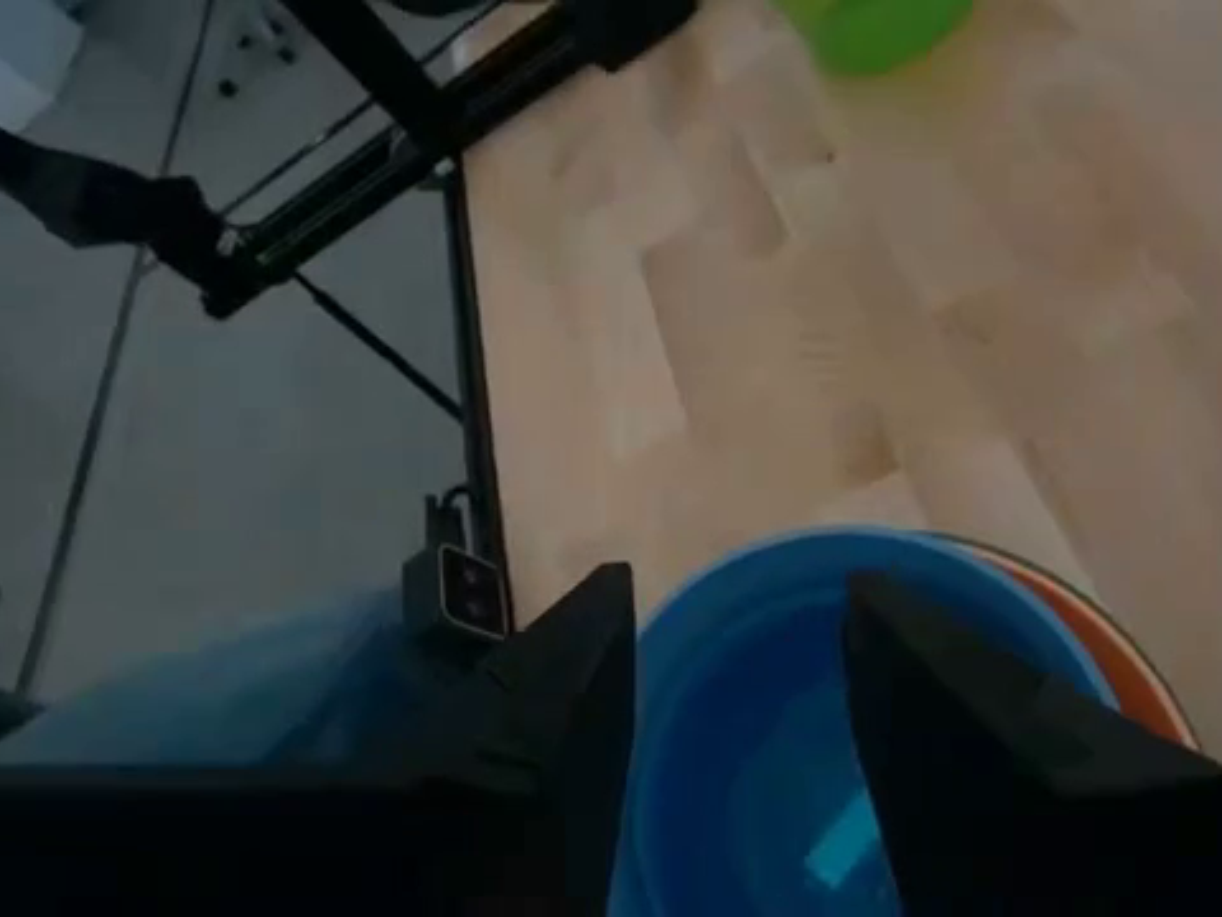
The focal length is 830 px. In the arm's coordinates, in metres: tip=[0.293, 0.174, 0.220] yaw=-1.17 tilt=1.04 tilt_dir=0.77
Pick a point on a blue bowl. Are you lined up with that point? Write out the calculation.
Blue bowl: at (752, 829)
Going straight down, the gripper lands at: (1040, 837)
Gap right in the picture ≈ -0.073 m
Gap up in the picture ≈ -0.001 m
Picture right, in the arm's axes = (cos(yaw), sin(yaw)) = (cos(-1.17), sin(-1.17)) = (0.390, -0.921)
Picture up, in the arm's axes = (-sin(yaw), cos(yaw)) = (0.921, 0.390)
Move = gap right × picture right + gap up × picture up = -0.073 × (0.390, -0.921) + (-0.001) × (0.921, 0.390) = (-0.029, 0.067) m
Goal = tip + move = (0.293, 0.174) + (-0.029, 0.067) = (0.264, 0.241) m
Length of the move = √((-0.029)² + 0.067²) = 0.073 m
Lined up (within 0.02 m)? 0.073 ≥ 0.02, so no
